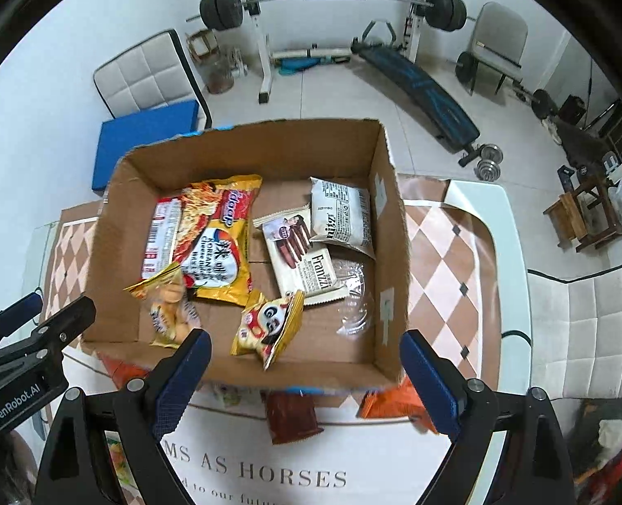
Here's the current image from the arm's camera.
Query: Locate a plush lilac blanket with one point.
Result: I can't spot any plush lilac blanket.
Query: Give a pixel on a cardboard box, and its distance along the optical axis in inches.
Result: 390,246, 9.3 inches
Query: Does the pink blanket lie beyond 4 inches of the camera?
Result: The camera can't see the pink blanket from here.
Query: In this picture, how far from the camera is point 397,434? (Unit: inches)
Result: around 9.5 inches
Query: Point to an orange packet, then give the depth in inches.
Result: 393,404, 9.3 inches
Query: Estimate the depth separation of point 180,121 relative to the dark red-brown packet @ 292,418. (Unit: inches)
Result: around 18.1 inches
